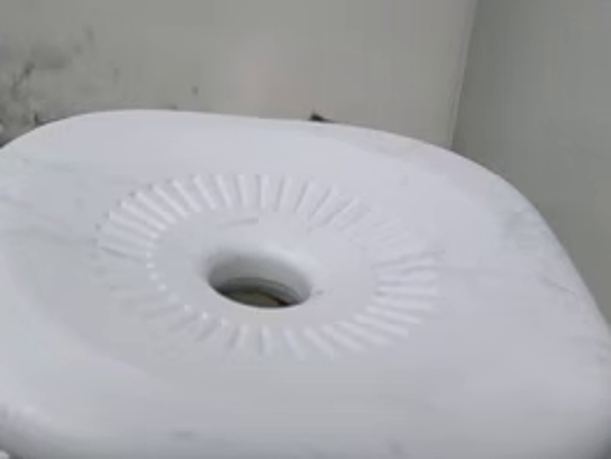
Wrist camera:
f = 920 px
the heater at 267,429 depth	6.1 centimetres.
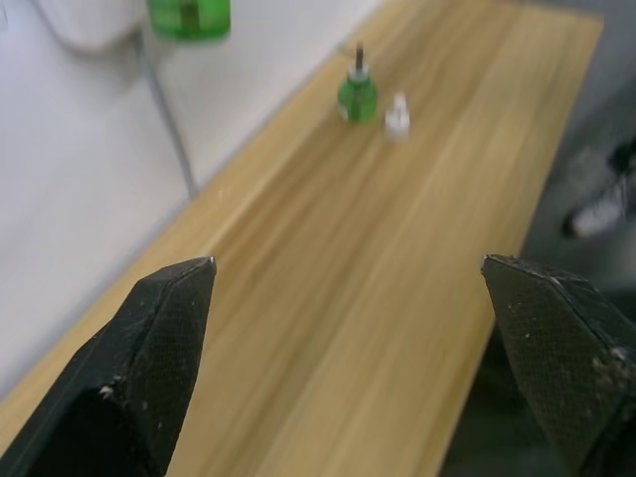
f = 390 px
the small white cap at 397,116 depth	44.5 centimetres.
